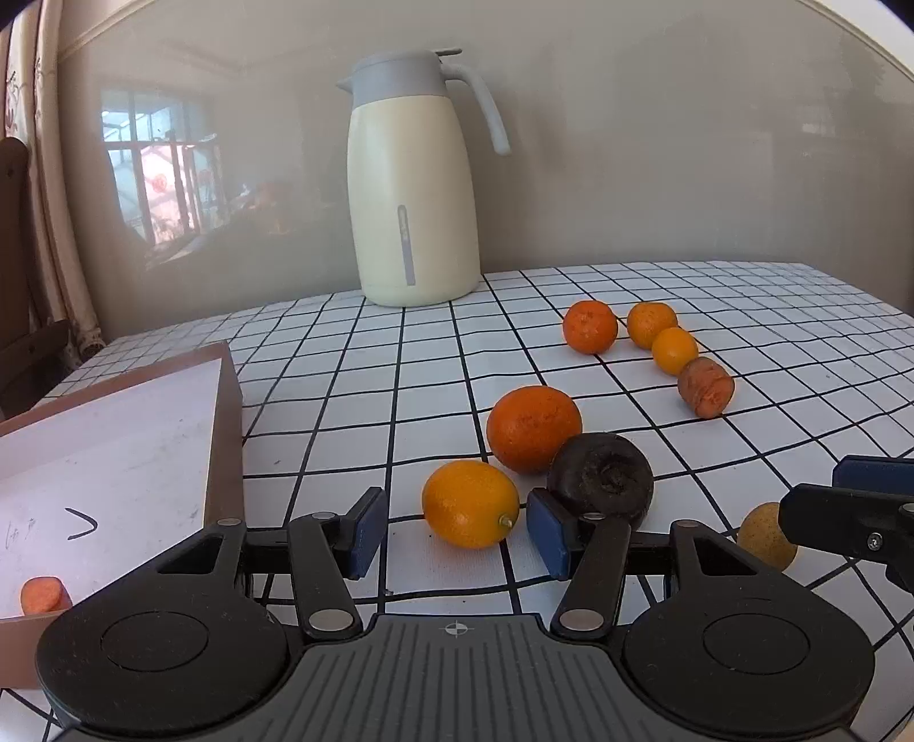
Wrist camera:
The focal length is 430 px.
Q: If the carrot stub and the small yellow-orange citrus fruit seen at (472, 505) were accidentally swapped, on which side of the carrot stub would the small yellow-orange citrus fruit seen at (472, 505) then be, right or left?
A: Right
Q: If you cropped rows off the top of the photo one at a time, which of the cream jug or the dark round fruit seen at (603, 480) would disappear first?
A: The cream jug
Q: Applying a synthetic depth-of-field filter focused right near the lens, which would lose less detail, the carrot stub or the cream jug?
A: The carrot stub
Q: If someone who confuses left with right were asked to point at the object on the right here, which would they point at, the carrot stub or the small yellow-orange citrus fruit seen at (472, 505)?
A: The small yellow-orange citrus fruit
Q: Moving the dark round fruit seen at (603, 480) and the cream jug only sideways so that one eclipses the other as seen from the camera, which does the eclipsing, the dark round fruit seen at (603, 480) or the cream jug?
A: The dark round fruit
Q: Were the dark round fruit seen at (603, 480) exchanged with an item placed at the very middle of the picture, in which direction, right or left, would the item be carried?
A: Right
